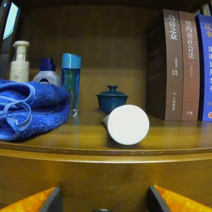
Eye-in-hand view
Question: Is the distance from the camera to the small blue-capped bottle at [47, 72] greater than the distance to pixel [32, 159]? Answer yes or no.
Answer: yes

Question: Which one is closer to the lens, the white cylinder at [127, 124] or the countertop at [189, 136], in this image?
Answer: the white cylinder

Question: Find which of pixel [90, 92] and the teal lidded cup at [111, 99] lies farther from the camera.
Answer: pixel [90, 92]

